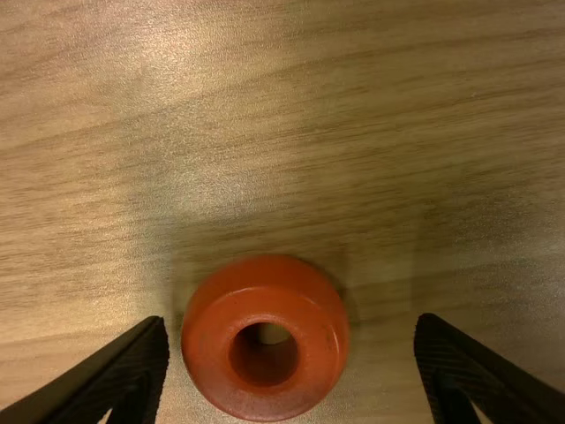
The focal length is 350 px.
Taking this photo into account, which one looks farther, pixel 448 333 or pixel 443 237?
pixel 443 237

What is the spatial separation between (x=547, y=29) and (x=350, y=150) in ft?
0.184

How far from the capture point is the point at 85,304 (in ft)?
0.326

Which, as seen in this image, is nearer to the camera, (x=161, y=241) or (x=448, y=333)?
(x=448, y=333)

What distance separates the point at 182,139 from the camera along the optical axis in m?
0.090

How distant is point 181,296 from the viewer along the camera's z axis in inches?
3.89

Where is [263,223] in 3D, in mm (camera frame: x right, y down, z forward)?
(-6, 4, 94)

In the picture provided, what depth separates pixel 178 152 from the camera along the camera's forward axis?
90 mm

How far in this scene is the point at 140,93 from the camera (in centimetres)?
8.7

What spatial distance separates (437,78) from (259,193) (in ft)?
0.177

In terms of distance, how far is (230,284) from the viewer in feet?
0.259

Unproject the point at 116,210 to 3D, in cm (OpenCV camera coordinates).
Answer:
(-4.6, 0.0, 9.4)

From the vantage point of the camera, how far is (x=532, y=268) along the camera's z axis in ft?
0.318

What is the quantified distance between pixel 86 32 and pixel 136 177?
3.7 centimetres

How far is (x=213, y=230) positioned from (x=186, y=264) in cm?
1.3

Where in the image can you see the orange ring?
[265, 300]

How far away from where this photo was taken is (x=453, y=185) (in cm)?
9.2
